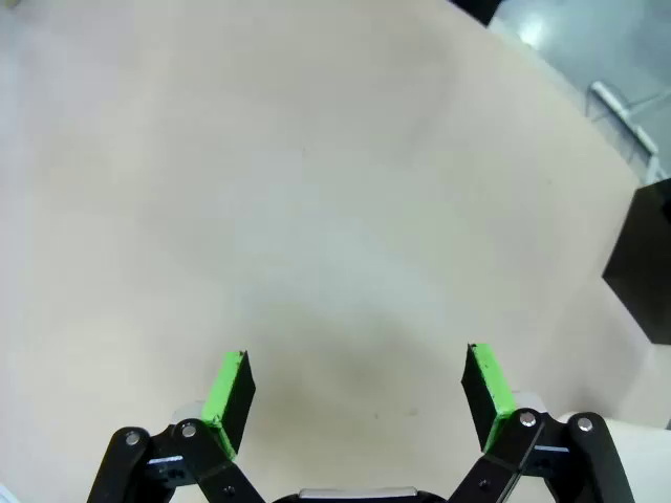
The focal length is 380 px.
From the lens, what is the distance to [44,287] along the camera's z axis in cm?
22.6

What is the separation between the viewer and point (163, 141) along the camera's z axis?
24.7cm

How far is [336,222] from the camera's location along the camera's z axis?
0.26 metres

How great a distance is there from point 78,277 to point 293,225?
16.1cm

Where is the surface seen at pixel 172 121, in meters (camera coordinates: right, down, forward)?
(-0.118, -0.100, 0.249)

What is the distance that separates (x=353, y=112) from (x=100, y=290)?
22.2cm

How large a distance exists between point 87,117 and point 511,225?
0.34m

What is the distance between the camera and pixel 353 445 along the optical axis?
24.3 centimetres

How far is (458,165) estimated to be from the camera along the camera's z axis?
0.27 metres

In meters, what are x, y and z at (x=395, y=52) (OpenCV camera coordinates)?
(0.049, -0.165, 0.274)

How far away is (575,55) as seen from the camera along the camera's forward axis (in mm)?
1295

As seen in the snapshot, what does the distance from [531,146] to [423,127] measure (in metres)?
0.10

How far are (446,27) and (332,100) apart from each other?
13.3 centimetres

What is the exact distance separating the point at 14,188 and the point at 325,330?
27.6 centimetres

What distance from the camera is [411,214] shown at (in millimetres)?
263

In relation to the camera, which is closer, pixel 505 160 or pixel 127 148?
pixel 127 148

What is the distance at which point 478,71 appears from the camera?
0.926 ft

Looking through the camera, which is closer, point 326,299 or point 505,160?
point 326,299

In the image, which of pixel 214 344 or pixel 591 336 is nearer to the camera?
pixel 214 344

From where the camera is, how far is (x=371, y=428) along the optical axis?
0.807 feet

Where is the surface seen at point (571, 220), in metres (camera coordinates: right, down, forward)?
(0.200, -0.033, 0.280)
